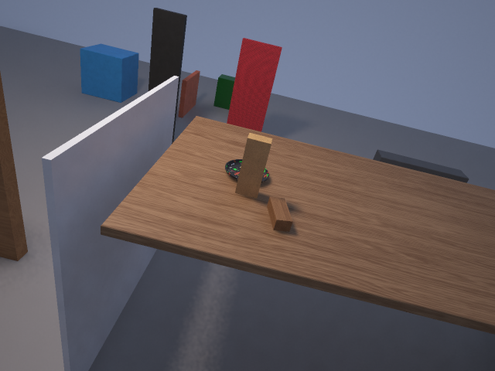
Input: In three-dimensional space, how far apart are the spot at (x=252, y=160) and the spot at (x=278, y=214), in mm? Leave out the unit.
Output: 173
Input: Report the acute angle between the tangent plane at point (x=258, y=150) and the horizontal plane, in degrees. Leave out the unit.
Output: 90
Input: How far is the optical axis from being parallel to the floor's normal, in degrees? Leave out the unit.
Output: 60
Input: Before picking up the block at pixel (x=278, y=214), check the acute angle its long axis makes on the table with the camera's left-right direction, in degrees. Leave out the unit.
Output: 84
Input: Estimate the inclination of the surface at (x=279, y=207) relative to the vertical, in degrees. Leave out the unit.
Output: 90
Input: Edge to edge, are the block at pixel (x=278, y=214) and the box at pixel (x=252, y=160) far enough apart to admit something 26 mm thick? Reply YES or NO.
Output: YES
